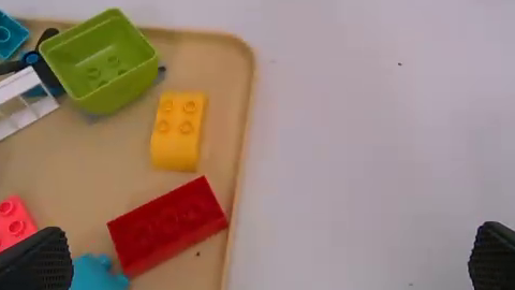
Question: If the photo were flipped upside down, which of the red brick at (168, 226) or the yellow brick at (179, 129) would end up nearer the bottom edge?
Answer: the yellow brick

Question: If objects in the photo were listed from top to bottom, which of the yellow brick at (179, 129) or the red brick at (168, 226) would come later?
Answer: the red brick

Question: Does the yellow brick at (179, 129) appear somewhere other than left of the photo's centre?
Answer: no

